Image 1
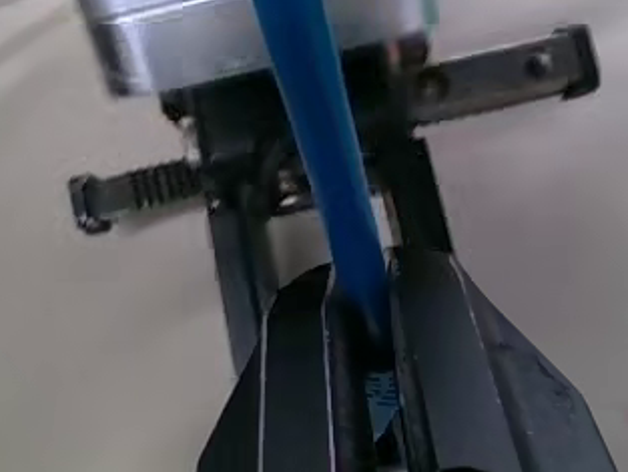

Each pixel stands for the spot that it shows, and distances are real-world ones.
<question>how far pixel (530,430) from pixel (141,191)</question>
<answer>approx. 5.5 in</answer>
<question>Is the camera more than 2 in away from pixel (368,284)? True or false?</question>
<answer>true</answer>
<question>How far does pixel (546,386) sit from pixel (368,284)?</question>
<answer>approx. 0.9 in</answer>
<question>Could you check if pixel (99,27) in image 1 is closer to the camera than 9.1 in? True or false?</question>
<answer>true</answer>
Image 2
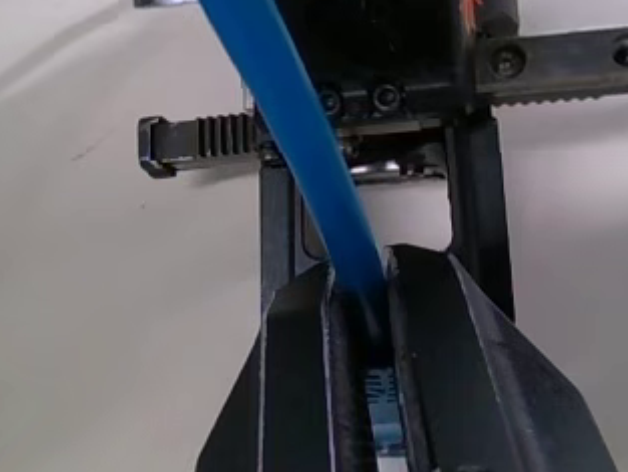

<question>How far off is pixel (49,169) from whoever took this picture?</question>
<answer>approx. 9.2 in</answer>
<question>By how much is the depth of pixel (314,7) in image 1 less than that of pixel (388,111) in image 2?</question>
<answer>2.8 in</answer>
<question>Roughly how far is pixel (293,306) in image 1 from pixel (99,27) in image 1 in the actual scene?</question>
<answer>approx. 1.8 in</answer>
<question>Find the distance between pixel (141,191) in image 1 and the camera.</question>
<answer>approx. 7.5 in</answer>
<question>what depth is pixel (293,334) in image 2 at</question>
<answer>approx. 3.1 in</answer>
